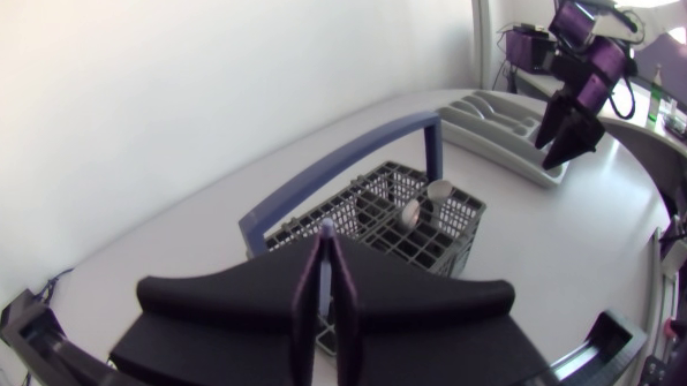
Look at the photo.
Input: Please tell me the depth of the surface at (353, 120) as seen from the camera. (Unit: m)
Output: approx. 0.750m
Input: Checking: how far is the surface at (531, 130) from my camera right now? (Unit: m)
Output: approx. 0.488m
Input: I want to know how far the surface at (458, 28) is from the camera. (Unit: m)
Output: approx. 0.980m
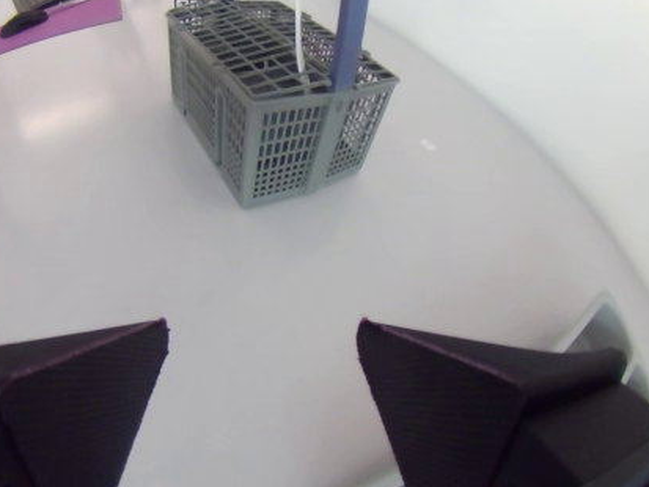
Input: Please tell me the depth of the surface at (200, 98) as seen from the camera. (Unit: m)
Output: approx. 0.313m
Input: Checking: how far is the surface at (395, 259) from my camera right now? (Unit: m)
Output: approx. 0.325m
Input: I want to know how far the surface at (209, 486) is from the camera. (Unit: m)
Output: approx. 0.183m
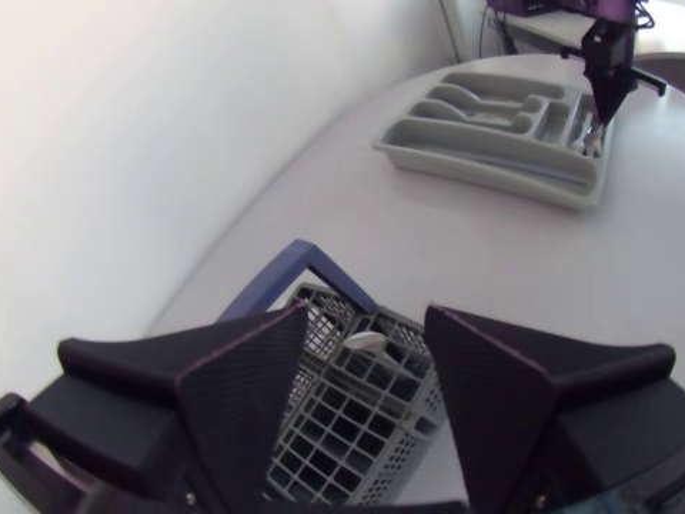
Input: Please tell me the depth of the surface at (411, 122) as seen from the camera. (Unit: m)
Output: approx. 0.511m
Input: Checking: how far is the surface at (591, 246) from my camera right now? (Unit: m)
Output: approx. 0.296m
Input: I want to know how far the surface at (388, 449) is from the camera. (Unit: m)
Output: approx. 0.176m
